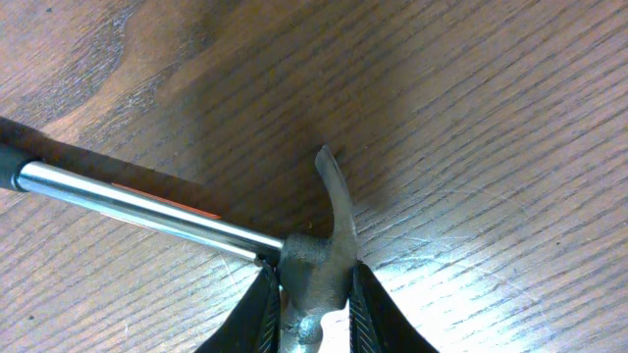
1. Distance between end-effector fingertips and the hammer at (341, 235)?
0.019 metres.
